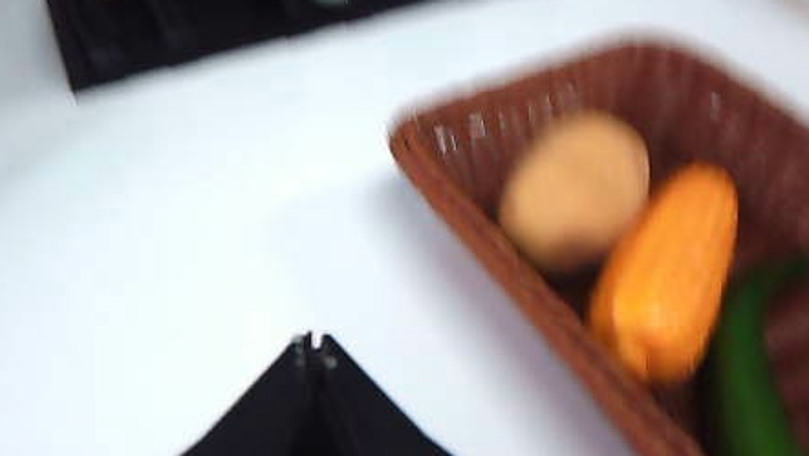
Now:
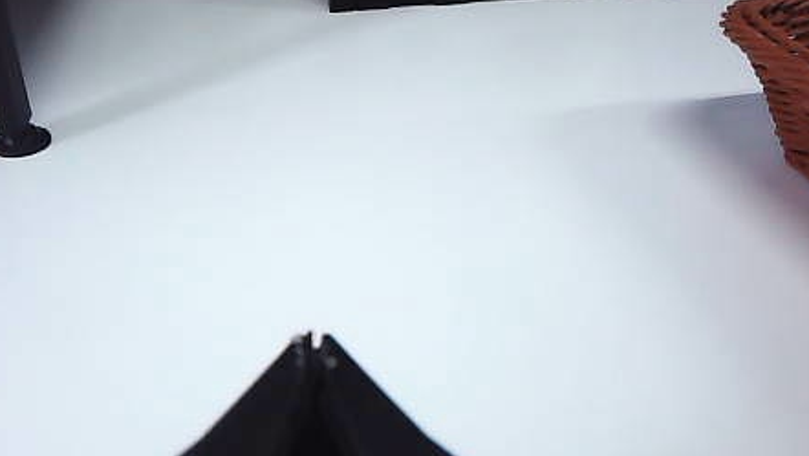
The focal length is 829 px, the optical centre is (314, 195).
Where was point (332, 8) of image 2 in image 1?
[71, 85]
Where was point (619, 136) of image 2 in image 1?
[330, 221]
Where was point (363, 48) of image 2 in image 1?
[106, 142]
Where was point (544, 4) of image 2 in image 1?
[270, 54]
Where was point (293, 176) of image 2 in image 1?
[52, 328]
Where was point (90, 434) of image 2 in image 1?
out of view
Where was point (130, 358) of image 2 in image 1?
out of view
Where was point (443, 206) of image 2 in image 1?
[186, 336]
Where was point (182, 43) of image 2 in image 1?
out of view
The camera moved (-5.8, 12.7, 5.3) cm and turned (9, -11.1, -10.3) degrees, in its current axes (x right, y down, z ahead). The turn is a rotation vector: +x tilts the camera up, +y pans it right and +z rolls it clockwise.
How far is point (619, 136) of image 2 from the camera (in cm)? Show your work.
Match in image 1: (330, 221)
Lens distortion: small
Corrected for the turn = (330, 221) rotated by (-9, 11.1, 10.3) degrees = (477, 372)
Shift in y = 372 − 136 = 236 px
Pixels from centre = 372 − 195 = 177 px
Depth = (focal length × move down − pixels from centre × move ahead) / shift = (829 × 12.7 − 177 × 5.3) / 236 = (10528.3 − 938.1) / 236 = 9590.2 / 236 = 40.6 cm
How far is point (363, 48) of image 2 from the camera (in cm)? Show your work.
Match in image 1: (106, 142)
Lens distortion: small
Corrected for the turn = (106, 142) rotated by (-9, 11.1, 10.3) degrees = (271, 251)
Shift in y = 251 − 48 = 203 px
Pixels from centre = 251 − 195 = 56 px
Depth = (focal length × move down − pixels from centre × move ahead) / shift = (829 × 12.7 − 56 × 5.3) / 203 = (10528.3 − 296.8) / 203 = 10231.5 / 203 = 50.4 cm
